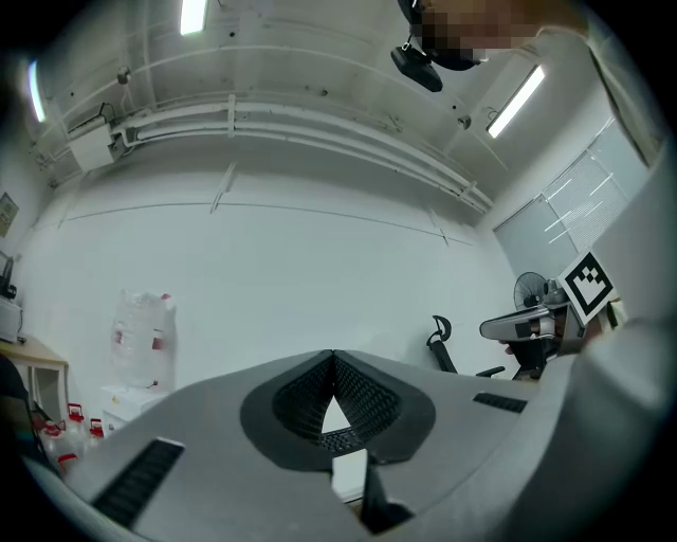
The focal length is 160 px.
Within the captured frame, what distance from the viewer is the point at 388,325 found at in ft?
3.55

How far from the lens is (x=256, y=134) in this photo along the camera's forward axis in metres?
1.14

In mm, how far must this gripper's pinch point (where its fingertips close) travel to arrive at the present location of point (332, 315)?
917

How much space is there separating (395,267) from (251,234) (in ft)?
3.94

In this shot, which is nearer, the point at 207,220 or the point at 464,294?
the point at 207,220

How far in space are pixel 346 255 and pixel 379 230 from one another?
0.52 metres

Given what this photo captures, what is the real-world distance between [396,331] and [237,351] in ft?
3.38

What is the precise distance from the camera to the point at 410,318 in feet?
3.84

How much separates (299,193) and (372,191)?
0.94 m

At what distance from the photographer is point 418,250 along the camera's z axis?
158.6 cm

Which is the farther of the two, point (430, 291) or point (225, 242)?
point (430, 291)

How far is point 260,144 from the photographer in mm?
1701

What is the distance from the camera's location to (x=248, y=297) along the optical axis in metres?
0.88

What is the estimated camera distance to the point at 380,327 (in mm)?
1057

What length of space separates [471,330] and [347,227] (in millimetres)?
1679

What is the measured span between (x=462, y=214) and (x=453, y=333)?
107.81 inches

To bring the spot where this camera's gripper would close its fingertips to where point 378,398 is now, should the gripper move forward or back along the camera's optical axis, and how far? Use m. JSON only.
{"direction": "back", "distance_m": 0.046}

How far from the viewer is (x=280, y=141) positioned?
1.87m

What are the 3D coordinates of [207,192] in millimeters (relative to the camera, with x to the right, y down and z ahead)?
(-1160, -703, 1119)

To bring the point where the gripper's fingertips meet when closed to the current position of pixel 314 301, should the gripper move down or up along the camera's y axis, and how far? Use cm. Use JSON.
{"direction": "down", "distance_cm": 14.5}

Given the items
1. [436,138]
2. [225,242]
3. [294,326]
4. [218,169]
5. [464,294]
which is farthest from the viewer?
[436,138]

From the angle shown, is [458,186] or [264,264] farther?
[458,186]

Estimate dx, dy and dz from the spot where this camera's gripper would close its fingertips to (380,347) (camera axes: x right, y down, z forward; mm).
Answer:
(251, 411, 772)

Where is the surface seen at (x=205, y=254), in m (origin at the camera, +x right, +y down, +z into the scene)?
(-0.889, -0.106, 0.902)

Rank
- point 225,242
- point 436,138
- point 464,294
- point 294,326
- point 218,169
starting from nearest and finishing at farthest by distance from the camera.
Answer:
point 294,326 → point 225,242 → point 218,169 → point 464,294 → point 436,138

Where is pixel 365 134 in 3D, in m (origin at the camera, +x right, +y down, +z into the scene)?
(0.283, -1.348, 1.297)

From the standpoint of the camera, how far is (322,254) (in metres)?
1.18
